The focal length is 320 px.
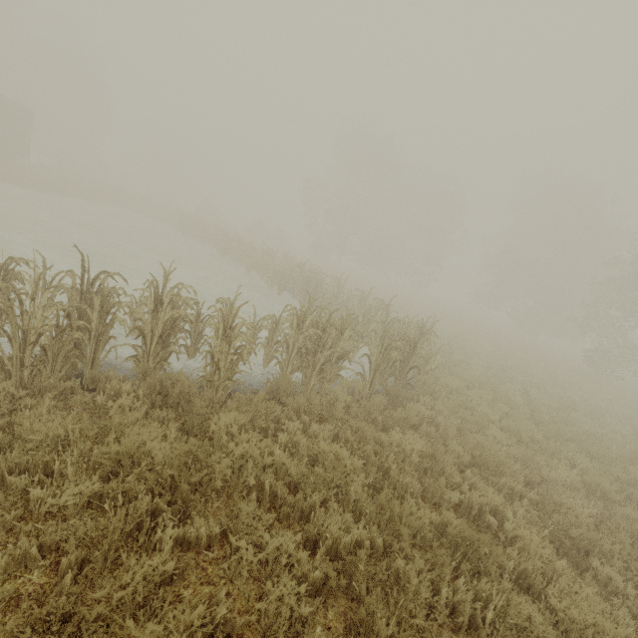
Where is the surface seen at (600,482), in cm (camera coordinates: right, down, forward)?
(582, 339, 660)

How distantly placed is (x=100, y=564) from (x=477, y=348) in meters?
17.2

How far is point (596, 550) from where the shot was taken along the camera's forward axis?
14.3 ft

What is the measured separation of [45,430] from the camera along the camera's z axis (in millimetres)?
3316

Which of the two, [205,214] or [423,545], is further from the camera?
[205,214]

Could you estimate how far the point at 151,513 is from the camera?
3.20 metres

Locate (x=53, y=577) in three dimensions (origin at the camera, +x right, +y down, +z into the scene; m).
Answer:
(-2.16, 2.10, 2.59)

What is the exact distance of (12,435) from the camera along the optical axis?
3559 mm

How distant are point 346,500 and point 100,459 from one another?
9.61 ft

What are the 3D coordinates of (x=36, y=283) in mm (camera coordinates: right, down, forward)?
(-3637, -455, 4105)

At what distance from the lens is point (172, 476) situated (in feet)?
11.6

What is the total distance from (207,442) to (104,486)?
4.05 ft

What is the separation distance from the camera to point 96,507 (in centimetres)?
322

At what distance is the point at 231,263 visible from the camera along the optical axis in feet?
71.0

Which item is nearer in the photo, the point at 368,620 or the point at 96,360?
the point at 368,620

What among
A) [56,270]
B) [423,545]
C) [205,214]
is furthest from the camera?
[205,214]

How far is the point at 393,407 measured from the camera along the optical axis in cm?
688

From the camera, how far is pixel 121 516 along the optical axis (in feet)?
8.71

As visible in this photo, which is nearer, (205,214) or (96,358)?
(96,358)

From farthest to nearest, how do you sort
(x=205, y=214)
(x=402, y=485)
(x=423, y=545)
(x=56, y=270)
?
(x=205, y=214), (x=56, y=270), (x=402, y=485), (x=423, y=545)
